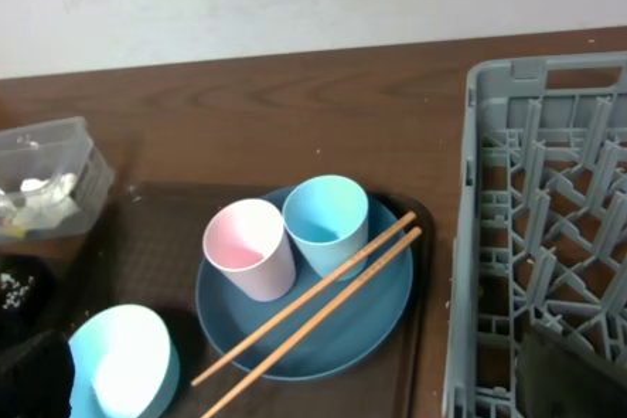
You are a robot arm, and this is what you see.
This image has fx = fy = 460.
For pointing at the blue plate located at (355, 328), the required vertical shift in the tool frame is down.
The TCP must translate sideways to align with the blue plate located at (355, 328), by 6.2 centimetres right.
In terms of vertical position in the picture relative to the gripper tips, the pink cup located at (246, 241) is further up.
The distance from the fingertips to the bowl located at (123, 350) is 41.2 centimetres.
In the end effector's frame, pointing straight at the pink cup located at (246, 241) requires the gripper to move down.
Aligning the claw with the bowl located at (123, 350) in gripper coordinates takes 16.2 centimetres left and 25.5 centimetres down.
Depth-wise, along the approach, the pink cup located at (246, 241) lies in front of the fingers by 32.5 centimetres.
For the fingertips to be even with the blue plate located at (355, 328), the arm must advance 25.7 centimetres.
